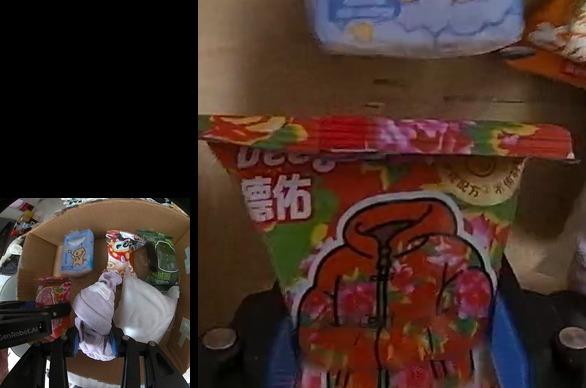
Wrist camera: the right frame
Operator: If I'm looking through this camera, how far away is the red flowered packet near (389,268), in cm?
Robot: 9.1
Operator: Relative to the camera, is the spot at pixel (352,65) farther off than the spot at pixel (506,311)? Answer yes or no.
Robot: yes
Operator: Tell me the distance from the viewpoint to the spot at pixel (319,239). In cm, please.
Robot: 8.8
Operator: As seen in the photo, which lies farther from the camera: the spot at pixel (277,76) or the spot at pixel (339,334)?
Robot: spot at pixel (277,76)
